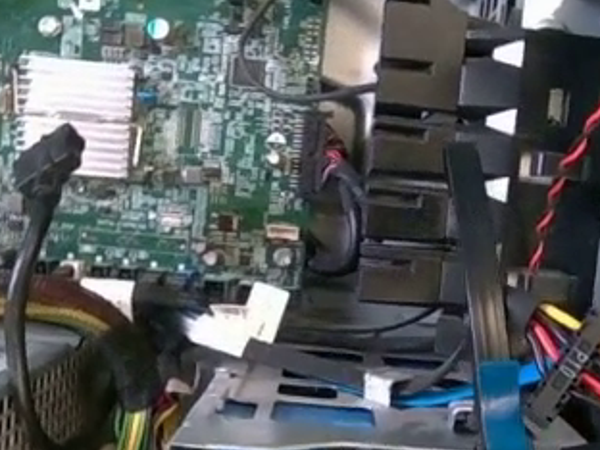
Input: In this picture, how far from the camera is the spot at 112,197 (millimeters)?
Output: I'd say 318mm.
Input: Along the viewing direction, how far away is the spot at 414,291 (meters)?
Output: 0.239m or so.
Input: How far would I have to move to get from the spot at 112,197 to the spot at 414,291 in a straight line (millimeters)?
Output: My estimate is 141mm.
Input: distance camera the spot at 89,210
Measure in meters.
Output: Close to 0.319m.
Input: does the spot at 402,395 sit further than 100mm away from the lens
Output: Yes
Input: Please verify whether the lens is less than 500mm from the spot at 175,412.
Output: Yes
